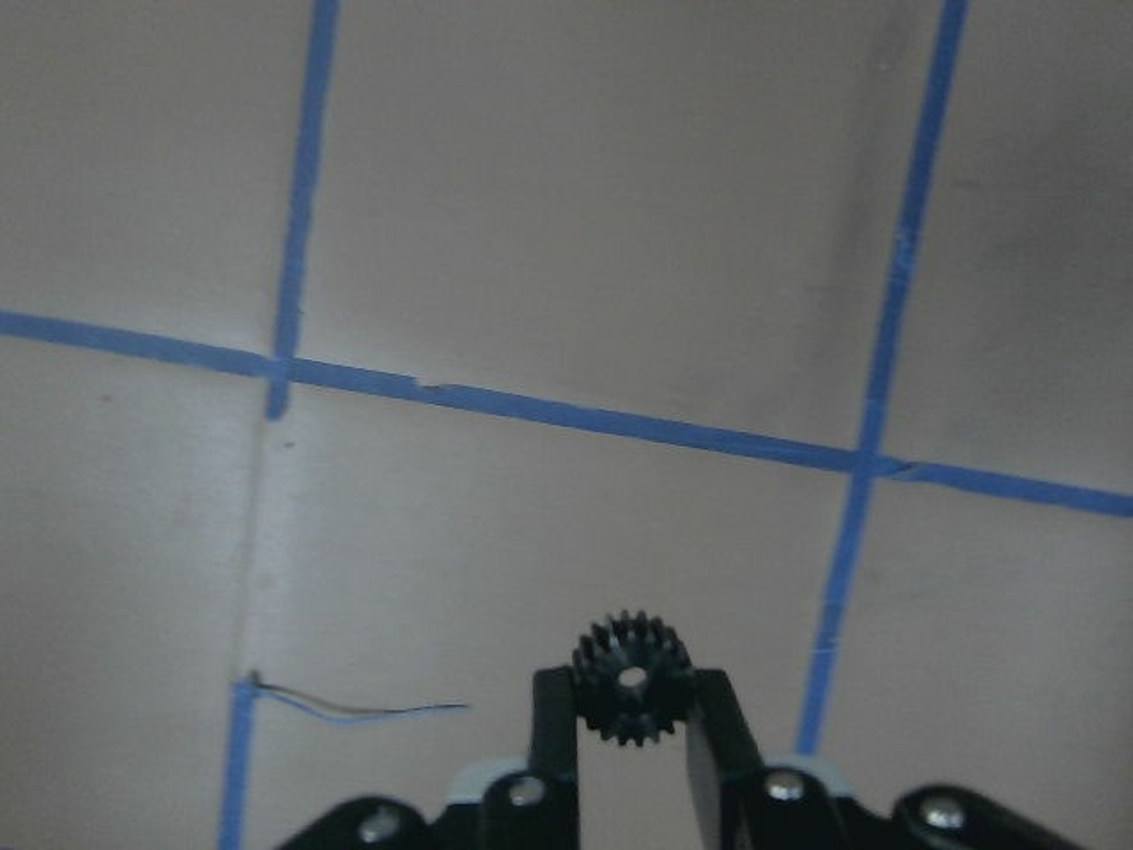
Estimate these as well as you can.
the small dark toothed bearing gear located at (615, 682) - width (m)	0.022
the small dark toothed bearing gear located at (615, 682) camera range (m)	0.150
